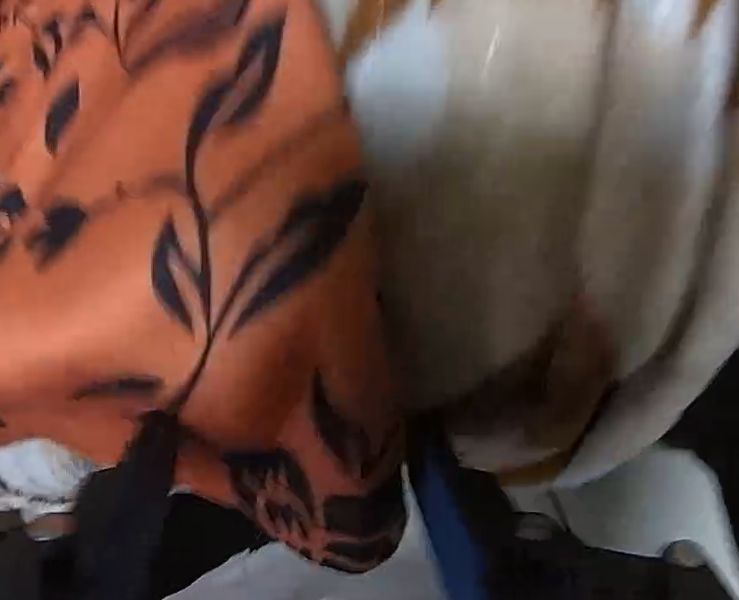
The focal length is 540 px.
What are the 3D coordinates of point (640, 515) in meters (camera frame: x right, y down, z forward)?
(0.260, 0.200, 0.435)

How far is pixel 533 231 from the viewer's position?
0.095 metres

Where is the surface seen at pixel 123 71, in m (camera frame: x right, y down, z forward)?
(-0.065, -0.063, 0.127)

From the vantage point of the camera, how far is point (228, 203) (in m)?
0.095

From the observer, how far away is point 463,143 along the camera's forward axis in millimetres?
97

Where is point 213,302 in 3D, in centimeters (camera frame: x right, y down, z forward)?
(-2.8, 0.1, 9.5)

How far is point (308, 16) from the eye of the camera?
95mm

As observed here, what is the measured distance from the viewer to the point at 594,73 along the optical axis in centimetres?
8.4

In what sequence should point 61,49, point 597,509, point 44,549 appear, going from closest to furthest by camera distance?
point 44,549 → point 61,49 → point 597,509

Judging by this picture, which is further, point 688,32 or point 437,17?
point 437,17

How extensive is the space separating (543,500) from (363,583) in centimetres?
24.7

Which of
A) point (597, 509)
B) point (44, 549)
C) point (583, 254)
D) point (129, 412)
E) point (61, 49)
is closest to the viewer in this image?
point (44, 549)

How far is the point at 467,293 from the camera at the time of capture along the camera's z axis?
103 millimetres

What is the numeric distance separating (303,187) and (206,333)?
1.26 inches

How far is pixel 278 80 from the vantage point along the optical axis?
9.6cm

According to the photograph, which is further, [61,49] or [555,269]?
[61,49]

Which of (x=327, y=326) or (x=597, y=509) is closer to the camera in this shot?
(x=327, y=326)

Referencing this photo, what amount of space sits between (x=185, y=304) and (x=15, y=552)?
0.179ft

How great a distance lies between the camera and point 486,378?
0.109 metres

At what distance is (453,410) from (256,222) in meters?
0.058

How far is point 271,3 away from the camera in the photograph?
0.319ft

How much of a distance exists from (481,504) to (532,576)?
0.020 meters

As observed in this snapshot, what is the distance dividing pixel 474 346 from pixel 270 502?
0.189ft
